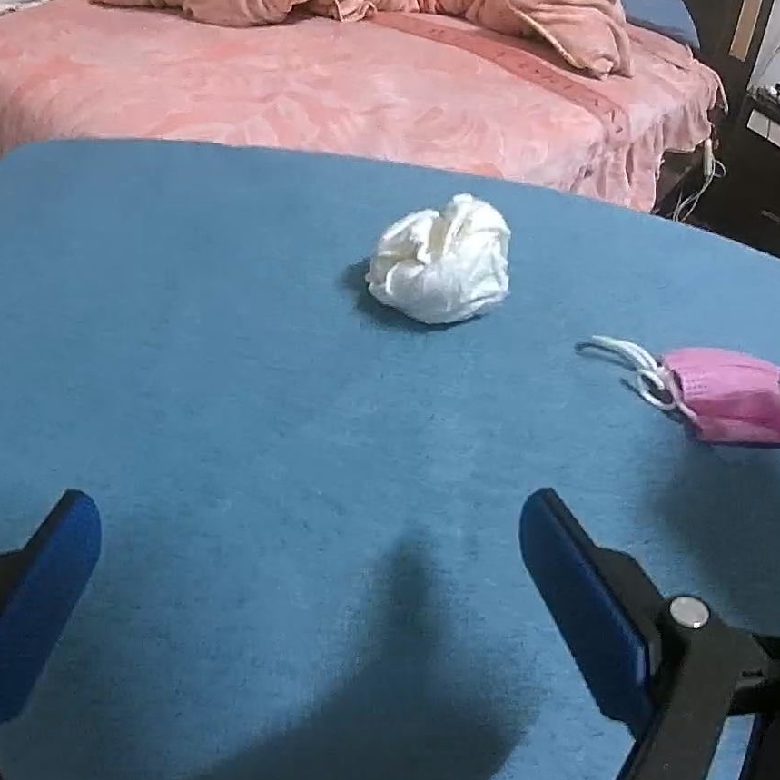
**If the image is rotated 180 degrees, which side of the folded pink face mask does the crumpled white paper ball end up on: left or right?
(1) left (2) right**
2

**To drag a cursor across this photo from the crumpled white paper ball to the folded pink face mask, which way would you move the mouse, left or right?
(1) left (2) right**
2

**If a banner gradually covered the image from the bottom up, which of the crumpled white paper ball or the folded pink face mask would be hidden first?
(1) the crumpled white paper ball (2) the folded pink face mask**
2

